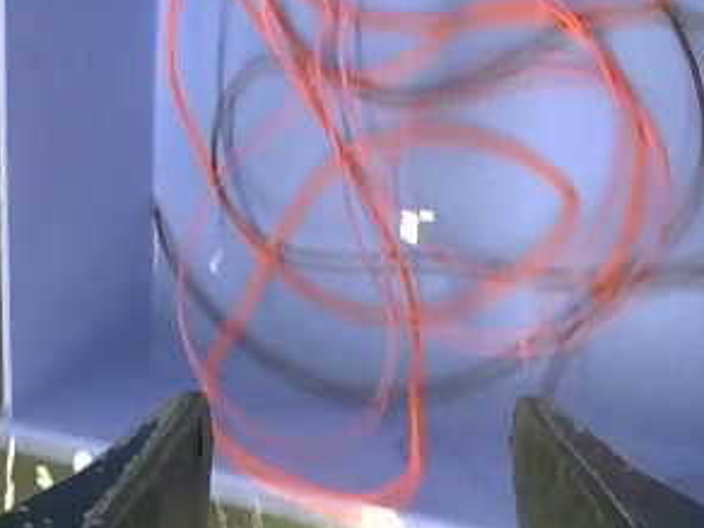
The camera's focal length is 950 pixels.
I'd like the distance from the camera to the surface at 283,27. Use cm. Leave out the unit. 29.1
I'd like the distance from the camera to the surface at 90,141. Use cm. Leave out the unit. 28.6
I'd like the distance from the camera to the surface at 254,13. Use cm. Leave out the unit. 29.4
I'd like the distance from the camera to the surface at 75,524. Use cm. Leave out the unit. 9.1
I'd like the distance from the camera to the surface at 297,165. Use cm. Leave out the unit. 29.6
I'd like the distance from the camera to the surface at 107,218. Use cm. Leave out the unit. 29.8
